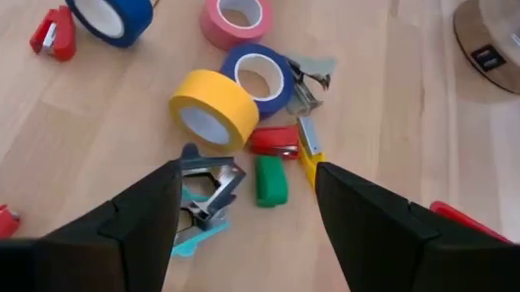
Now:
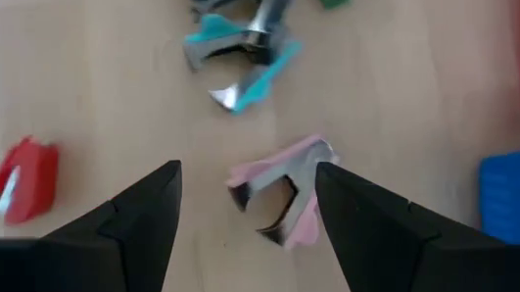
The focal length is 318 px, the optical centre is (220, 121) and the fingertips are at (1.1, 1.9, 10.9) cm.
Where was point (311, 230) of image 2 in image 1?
out of view
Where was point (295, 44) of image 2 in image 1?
[227, 223]
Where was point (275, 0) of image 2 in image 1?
[225, 191]
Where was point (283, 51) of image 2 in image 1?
[217, 225]
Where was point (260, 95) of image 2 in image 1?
[187, 251]
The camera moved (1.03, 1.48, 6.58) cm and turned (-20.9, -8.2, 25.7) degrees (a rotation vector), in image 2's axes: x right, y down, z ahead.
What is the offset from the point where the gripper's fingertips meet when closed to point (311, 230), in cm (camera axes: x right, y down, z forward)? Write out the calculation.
In image 1: out of view, so can't triangulate
Depth ≈ 16.3 cm
Right of the camera = (x − centre x) × depth / focal length = (311 − 220) × 16.3 / 318 = 4.7 cm
Down from the camera = (y − centre y) × depth / focal length = (230 − 121) × 16.3 / 318 = 5.6 cm
Offset = (right, down, depth) − fingertips = (4.7, 5.6, 16.3) − (1.1, 1.9, 10.9) = (3.6, 3.7, 5.4) cm
Is that point where the fingertips would close? no
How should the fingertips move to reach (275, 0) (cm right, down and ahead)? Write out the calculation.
In image 1: (225, 191)
Lens distortion: small
Corrected for the turn = (225, 191) rotated by (20.9, 8.2, -25.7) degrees = (274, 58)
Parallax in y = 58 − 0 = 58 px
Pixels from centre = 58 − 121 = -63 px
Depth = (focal length × move down − pixels from centre × move ahead) / parallax = (318 × 1.48 − (-63) × 6.58) / 58 = (470.64 − (-414.54)) / 58 = 885.18 / 58 = 15.3 cm
Right of the camera = (x − centre x) × depth / focal length = (275 − 220) × 15.3 / 318 = 2.6 cm
Down from the camera = (y − centre y) × depth / focal length = (0 − 121) × 15.3 / 318 = -5.8 cm
Offset = (right, down, depth) − fingertips = (2.6, -5.8, 15.3) − (1.1, 1.9, 10.9) = (1.5, -7.7, 4.4) cm
Is that point where the fingertips would close? no
